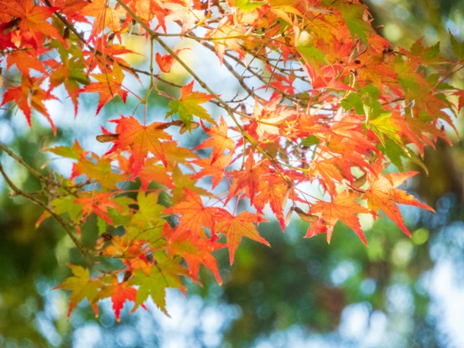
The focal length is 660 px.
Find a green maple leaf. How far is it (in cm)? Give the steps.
Pixel: (157, 281)
Edges: (132, 311), (179, 259)
Span in the image = sqrt((179 - 132)^2 + (311 - 259)^2) = 70 px
Physical span ≈ 6.0 cm
Distance = focal length * physical span / span in the image = 660 * 6.0 / 70 = 56.6 cm
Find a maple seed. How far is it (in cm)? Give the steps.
Pixel: (305, 215)
Edges: (292, 207), (316, 220)
Span in the image = sqrt((316 - 292)^2 + (220 - 207)^2) = 27 px
Physical span ≈ 1.8 cm
Distance = focal length * physical span / span in the image = 660 * 1.8 / 27 = 44.0 cm
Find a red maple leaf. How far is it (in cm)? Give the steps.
Pixel: (390, 195)
Edges: (371, 173), (410, 236)
Span in the image = sqrt((410 - 371)^2 + (236 - 173)^2) = 74 px
Physical span ≈ 5.3 cm
Distance = focal length * physical span / span in the image = 660 * 5.3 / 74 = 47.3 cm
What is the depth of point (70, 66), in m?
0.59
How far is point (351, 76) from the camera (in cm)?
47.9
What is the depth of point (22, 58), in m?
0.56
